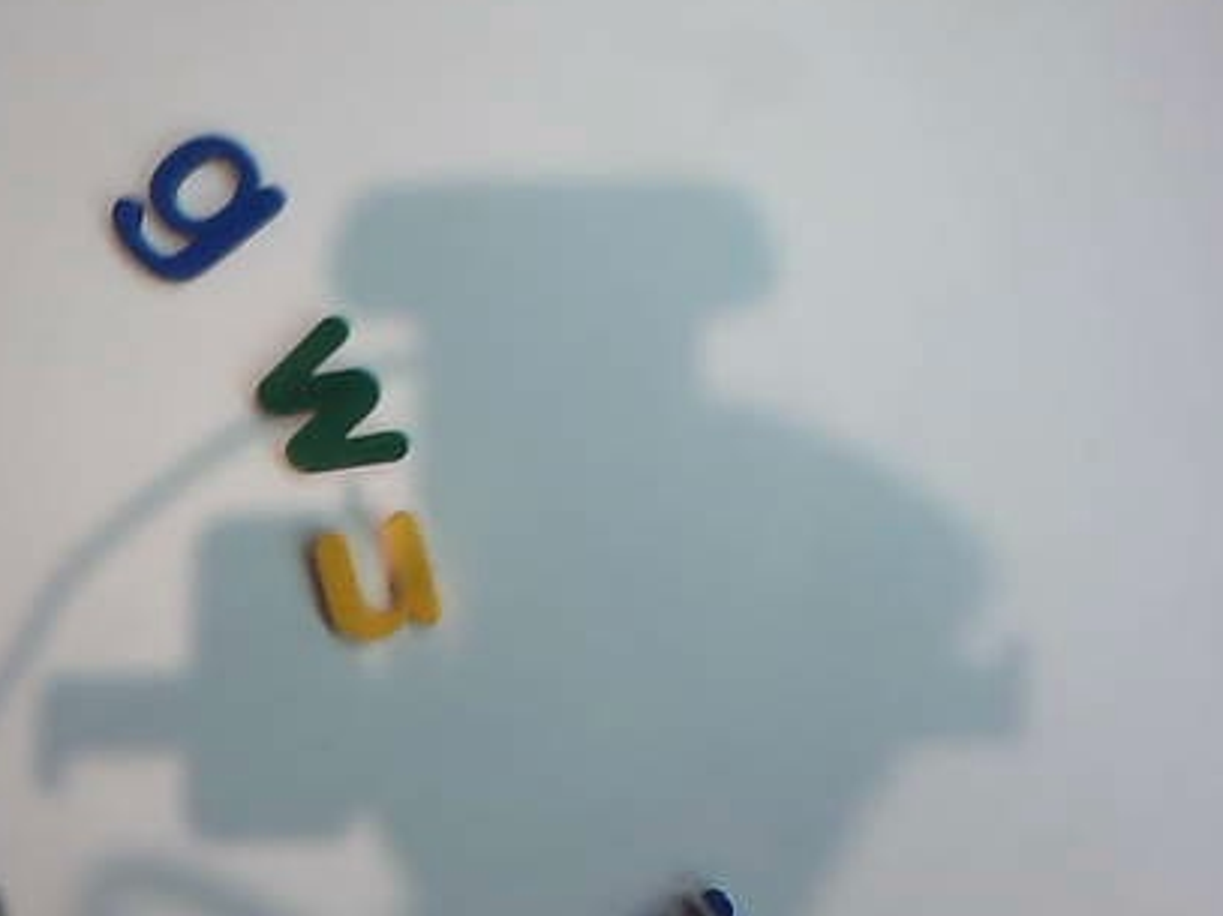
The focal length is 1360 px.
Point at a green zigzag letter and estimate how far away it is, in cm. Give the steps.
Position in the image: (338, 397)
Endpoints: (295, 347), (355, 465)
Apparent span = sqrt((355 - 295)**2 + (465 - 347)**2) = 132 px
Actual span ~ 2.7 cm
Depth = focal length * actual span / apparent span = 1360 * 2.7 / 132 = 27.8 cm
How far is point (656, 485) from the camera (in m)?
0.281
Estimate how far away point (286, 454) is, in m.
0.275
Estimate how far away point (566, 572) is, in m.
0.279
